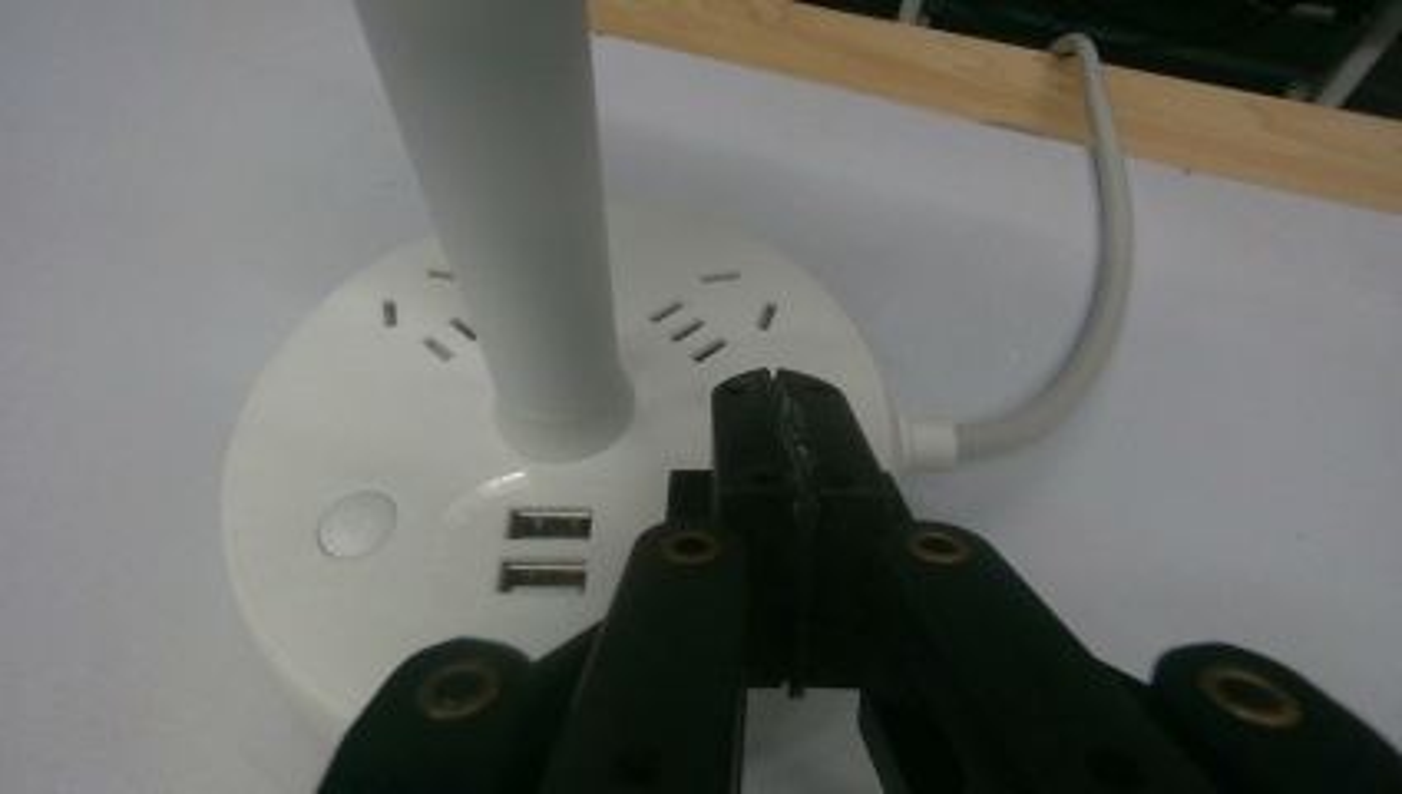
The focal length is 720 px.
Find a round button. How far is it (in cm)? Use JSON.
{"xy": [358, 521], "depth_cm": 11.3}
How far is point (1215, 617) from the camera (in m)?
0.136
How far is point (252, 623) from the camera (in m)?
0.104
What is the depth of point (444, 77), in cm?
7.0
